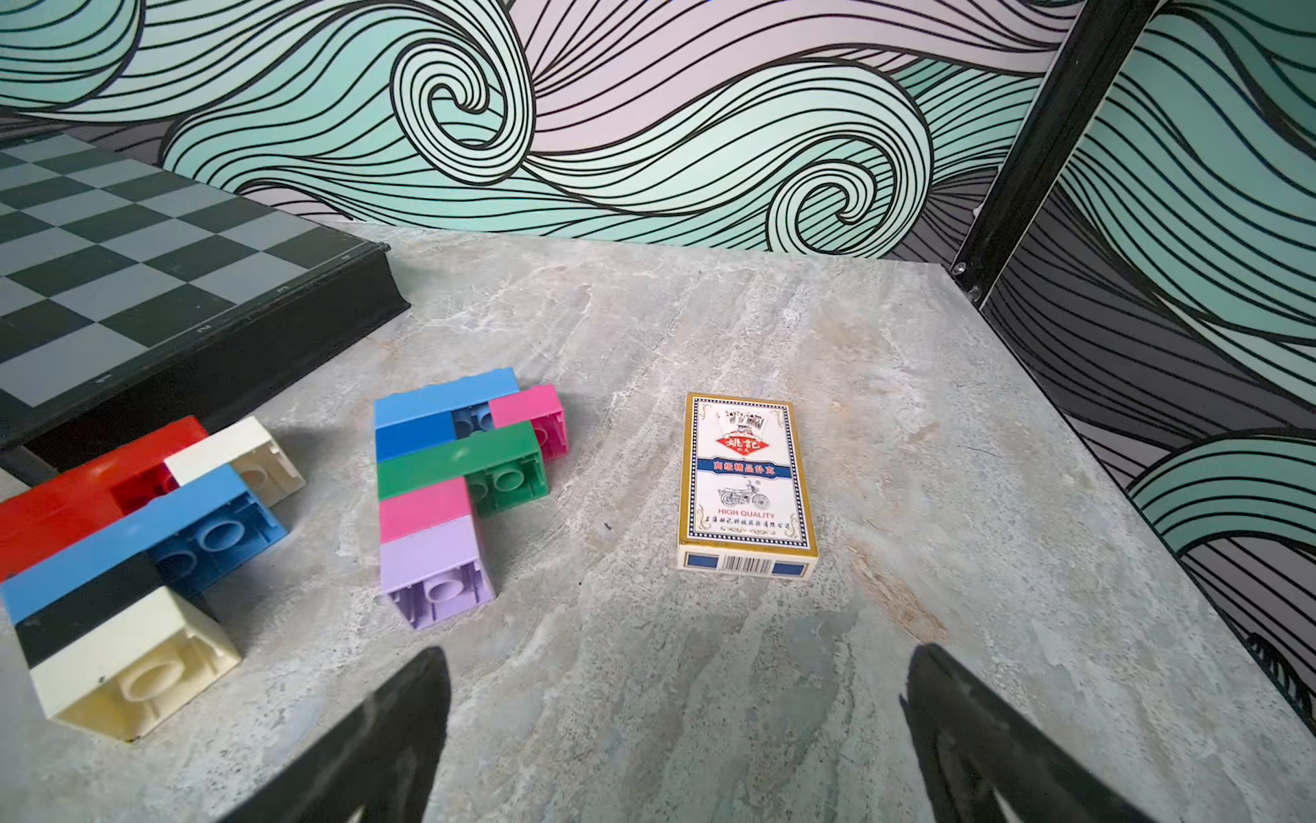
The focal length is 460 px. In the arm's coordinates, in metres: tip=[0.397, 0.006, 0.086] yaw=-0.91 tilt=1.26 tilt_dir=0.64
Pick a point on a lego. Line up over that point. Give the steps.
Lego: pixel (456, 456)
Spot straight below the gripper: (654, 760)
Offset right in the picture ≈ -0.088 m
Offset up in the picture ≈ 0.091 m
Picture right, in the arm's axes = (cos(yaw), sin(yaw)) = (cos(-0.91), sin(-0.91)) = (0.614, -0.790)
Picture up, in the arm's axes = (-sin(yaw), cos(yaw)) = (0.790, 0.614)
Move = offset right × picture right + offset up × picture up = -0.088 × (0.614, -0.790) + 0.091 × (0.790, 0.614) = (0.018, 0.125) m
Target = tip + move = (0.397, 0.006) + (0.018, 0.125) = (0.415, 0.131) m
Length of the move = √(0.018² + 0.125²) = 0.126 m
Already lined up (within 0.02 m)? 0.126 ≥ 0.02, so no
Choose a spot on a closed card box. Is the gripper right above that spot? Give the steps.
Closed card box: pixel (745, 485)
Spot straight below the gripper: (654, 760)
Offset right in the picture ≈ 0.037 m
Offset up in the picture ≈ 0.093 m
Picture right, in the arm's axes = (cos(yaw), sin(yaw)) = (cos(-0.91), sin(-0.91)) = (0.614, -0.790)
Picture up, in the arm's axes = (-sin(yaw), cos(yaw)) = (0.790, 0.614)
Move = offset right × picture right + offset up × picture up = 0.037 × (0.614, -0.790) + 0.093 × (0.790, 0.614) = (0.096, 0.028) m
Target = tip + move = (0.397, 0.006) + (0.096, 0.028) = (0.493, 0.034) m
Length of the move = √(0.096² + 0.028²) = 0.100 m
Lined up (within 0.02 m)? 0.100 ≥ 0.02, so no
